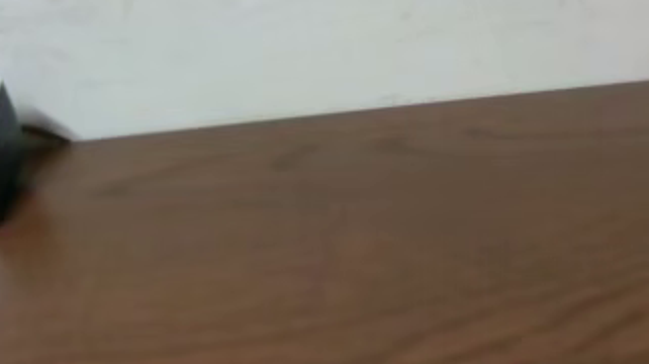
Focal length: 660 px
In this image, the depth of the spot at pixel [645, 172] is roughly 46 cm.
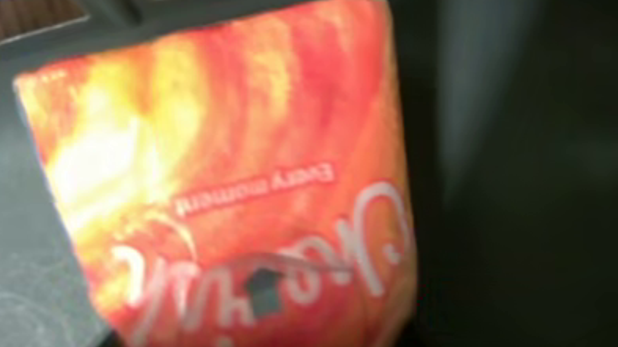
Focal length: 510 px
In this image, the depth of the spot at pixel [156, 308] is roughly 7 cm.
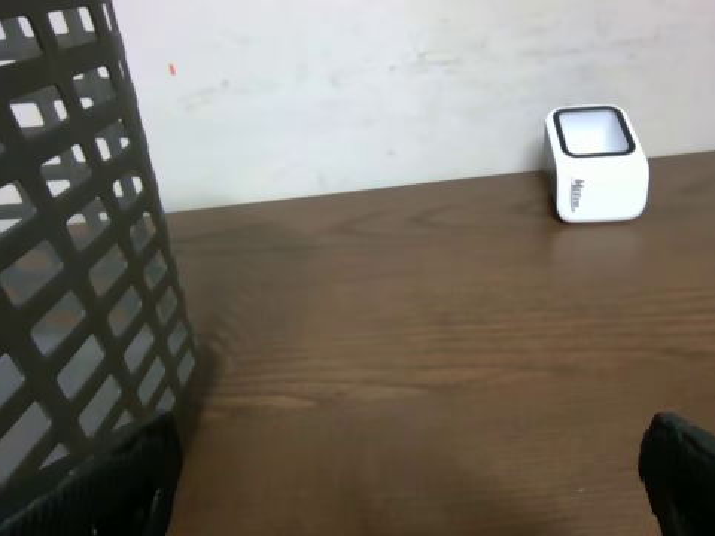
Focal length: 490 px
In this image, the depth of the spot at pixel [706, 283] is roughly 36 cm.
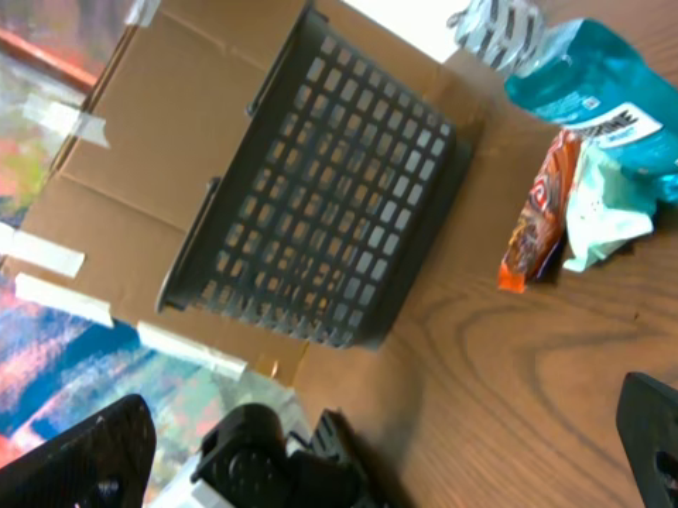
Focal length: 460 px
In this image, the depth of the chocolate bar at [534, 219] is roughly 34 cm.
